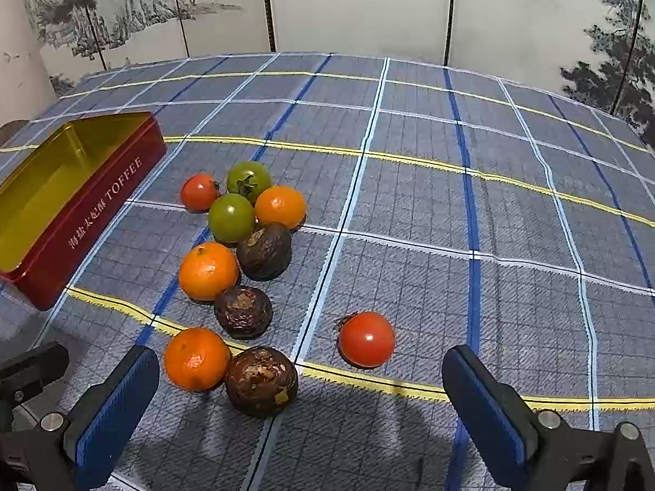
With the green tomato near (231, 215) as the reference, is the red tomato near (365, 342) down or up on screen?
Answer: down
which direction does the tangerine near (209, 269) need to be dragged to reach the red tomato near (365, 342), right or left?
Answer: right
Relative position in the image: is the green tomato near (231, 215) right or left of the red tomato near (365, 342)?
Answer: left
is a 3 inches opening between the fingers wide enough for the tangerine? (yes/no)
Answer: Yes
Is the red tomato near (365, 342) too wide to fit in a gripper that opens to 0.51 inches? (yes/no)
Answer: Yes
